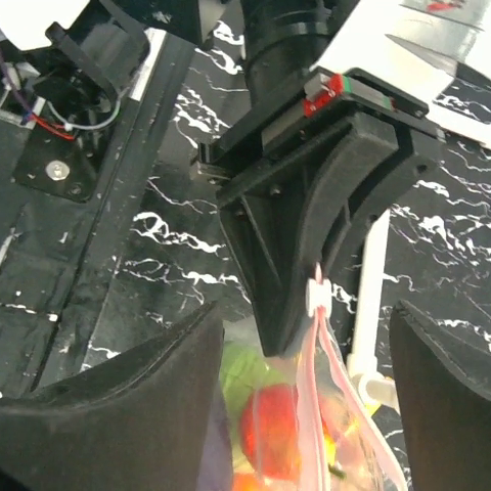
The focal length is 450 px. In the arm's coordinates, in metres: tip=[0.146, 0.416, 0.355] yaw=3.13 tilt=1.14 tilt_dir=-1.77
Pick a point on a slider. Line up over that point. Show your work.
Slider: pixel (317, 297)
Spot straight below the gripper: (181, 339)
Offset right in the picture: about 0.023 m
Offset up in the picture: about 0.009 m
Picture right, in the arm's axes = (cos(yaw), sin(yaw)) = (cos(3.13), sin(3.13)) = (-1.000, 0.012)
Picture up, in the arm's axes = (-sin(yaw), cos(yaw)) = (-0.012, -1.000)
Move = offset right * picture right + offset up * picture up = 0.023 * (-1.000, 0.012) + 0.009 * (-0.012, -1.000) = (-0.023, -0.009) m
Target = tip + move = (0.146, 0.416) + (-0.023, -0.009) = (0.123, 0.407) m
Length of the move = sqrt((-0.023)^2 + (-0.009)^2) = 0.025 m
Already lined up (within 0.02 m)? 0.025 >= 0.02, so no
